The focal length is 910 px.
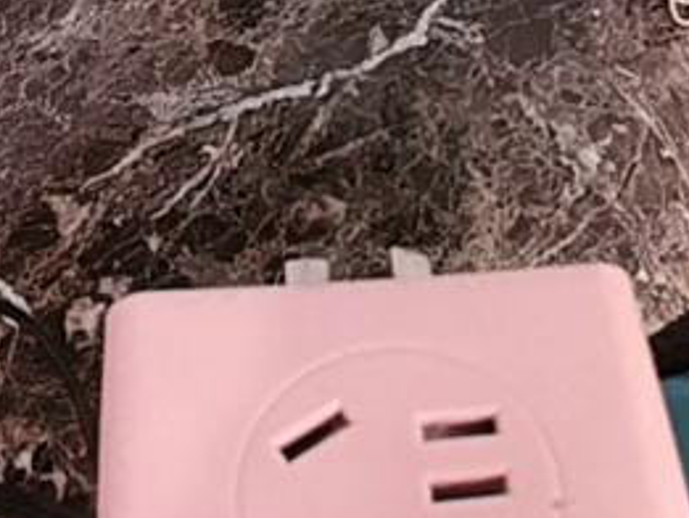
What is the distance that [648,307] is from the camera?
0.331m

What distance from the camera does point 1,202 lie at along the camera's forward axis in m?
0.281

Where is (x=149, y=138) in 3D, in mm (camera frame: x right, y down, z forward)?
(-67, -40, 304)

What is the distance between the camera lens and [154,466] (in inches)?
3.43

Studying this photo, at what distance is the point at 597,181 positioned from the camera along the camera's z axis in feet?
1.140

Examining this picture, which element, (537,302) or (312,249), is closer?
(537,302)

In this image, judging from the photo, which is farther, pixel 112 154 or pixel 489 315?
pixel 112 154

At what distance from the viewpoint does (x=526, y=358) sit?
0.305 ft

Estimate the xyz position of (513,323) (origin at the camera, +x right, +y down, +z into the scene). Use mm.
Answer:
(18, 7, 95)

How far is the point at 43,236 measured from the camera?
28.1cm

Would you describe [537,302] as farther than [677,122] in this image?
No

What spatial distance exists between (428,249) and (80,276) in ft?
0.390

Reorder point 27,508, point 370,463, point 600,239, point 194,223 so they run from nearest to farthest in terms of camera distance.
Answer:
point 370,463
point 27,508
point 194,223
point 600,239

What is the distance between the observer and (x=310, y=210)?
0.310 meters

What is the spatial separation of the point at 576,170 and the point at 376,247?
9.2cm

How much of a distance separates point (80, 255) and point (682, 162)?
0.243m

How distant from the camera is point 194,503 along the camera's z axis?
8.5 cm

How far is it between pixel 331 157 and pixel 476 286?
0.743 ft

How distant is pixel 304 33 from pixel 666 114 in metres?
0.160

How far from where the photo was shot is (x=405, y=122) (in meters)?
0.333

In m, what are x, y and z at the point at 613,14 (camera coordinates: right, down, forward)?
(0.121, -0.109, 0.384)

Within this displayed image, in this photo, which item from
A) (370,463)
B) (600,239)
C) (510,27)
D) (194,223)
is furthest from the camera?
(510,27)

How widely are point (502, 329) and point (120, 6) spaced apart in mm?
264
